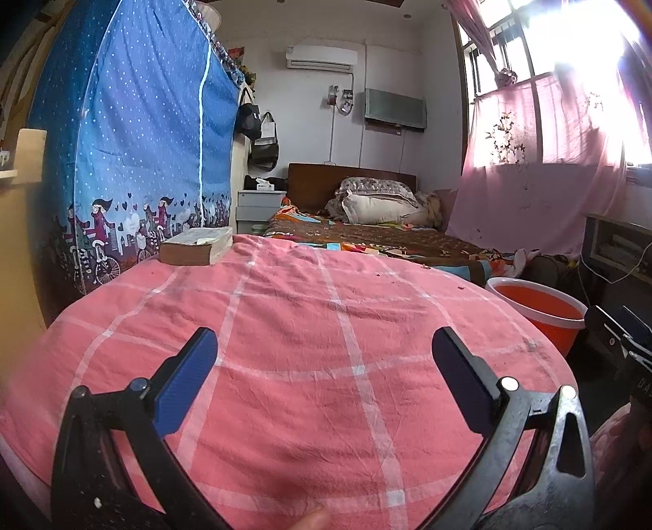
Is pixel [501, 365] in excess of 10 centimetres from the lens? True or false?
True.
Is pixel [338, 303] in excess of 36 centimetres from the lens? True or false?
False.
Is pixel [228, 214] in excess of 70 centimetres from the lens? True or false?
True.
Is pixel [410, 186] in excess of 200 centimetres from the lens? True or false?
True.
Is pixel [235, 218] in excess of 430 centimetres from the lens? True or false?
False.
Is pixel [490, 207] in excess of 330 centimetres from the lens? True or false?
False.
